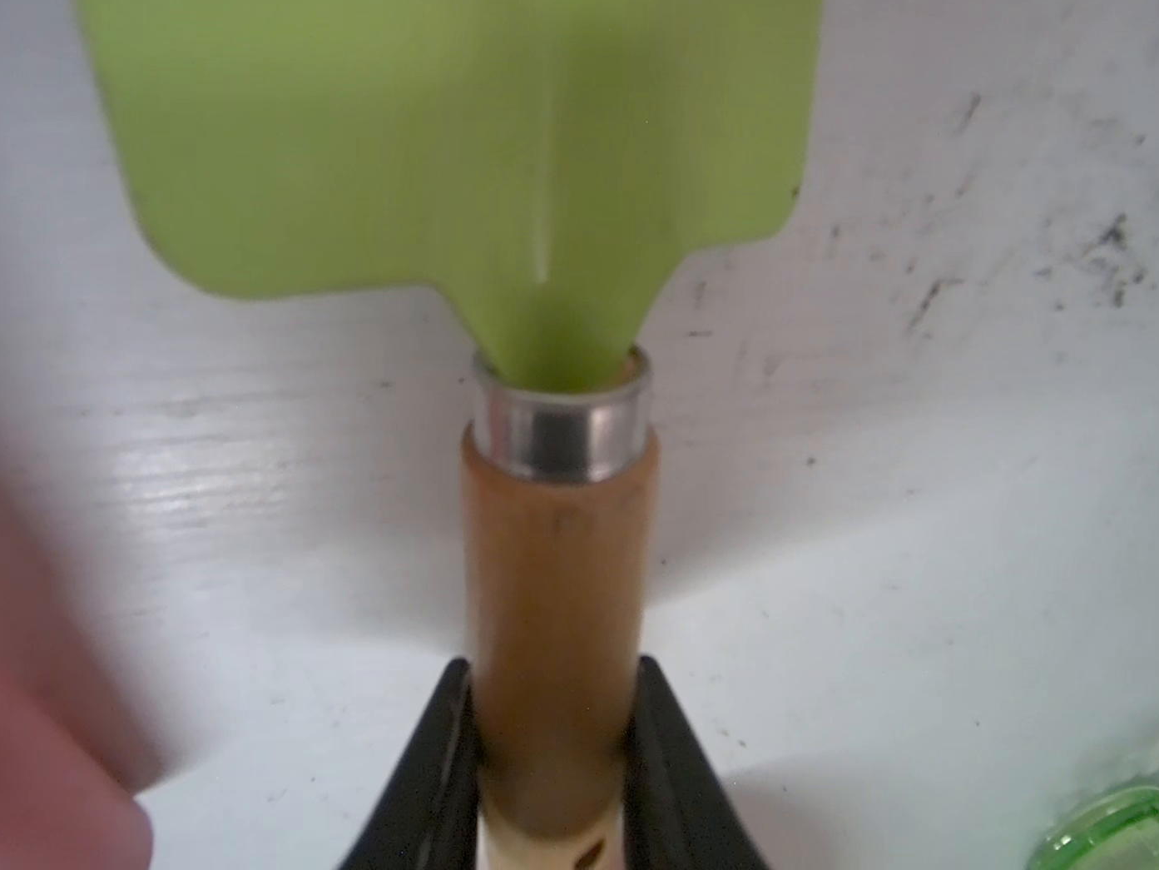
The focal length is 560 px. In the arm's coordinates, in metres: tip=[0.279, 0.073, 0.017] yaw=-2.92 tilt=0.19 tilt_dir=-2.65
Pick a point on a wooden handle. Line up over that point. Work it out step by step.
Wooden handle: at (556, 788)
Spot straight below the gripper: (547, 685)
Gap right in the image: about -0.002 m
Gap up in the image: about 0.008 m, after correcting for the viewing angle (in raw pixels, the point is below the landing spot)
Image right, in the arm's axes = (cos(yaw), sin(yaw)) = (cos(-2.92), sin(-2.92)) = (-0.976, -0.220)
Image up, in the arm's axes = (-sin(yaw), cos(yaw)) = (0.220, -0.976)
Move = gap right * image right + gap up * image up = -0.002 * (-0.976, -0.220) + 0.008 * (0.220, -0.976) = (0.004, -0.007) m
Goal = tip + move = (0.279, 0.073) + (0.004, -0.007) = (0.283, 0.066) m
Length of the move = sqrt(0.004^2 + (-0.007)^2) = 0.008 m
Lined up already (within 0.02 m)? 0.008 < 0.02, so yes
